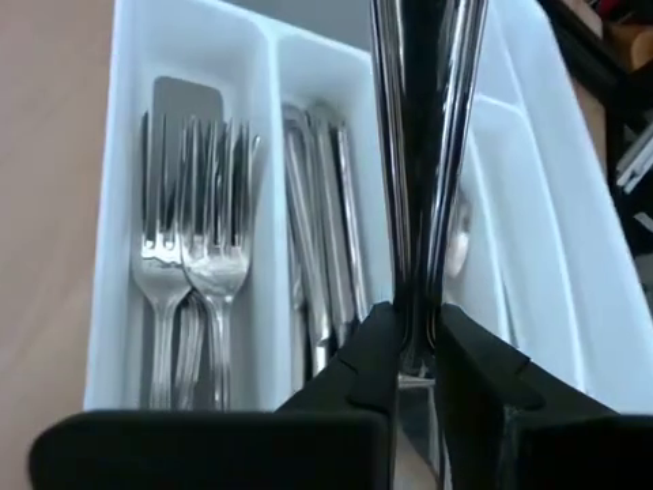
[request] What's the distance from my viewpoint to pixel (592,305)? (Unit: millimetres) No need to be exact.
[reply] 290
[request] What's the distance from my viewpoint to pixel (34,237)? (Unit: millimetres) No need to be exact.
[reply] 177
[request] What's the distance from my viewpoint to pixel (476,166)? (Unit: millimetres) No need to be exact.
[reply] 245
[request] What's the distance from my viewpoint to pixel (61,189)? (Unit: millimetres) No need to be exact.
[reply] 187
[request] What's the distance from my viewpoint to pixel (121,217)? (Unit: millimetres) No need to be exact.
[reply] 149
[request] What's the distance from my viewpoint to pixel (51,48)? (Unit: millimetres) No need to be exact.
[reply] 206
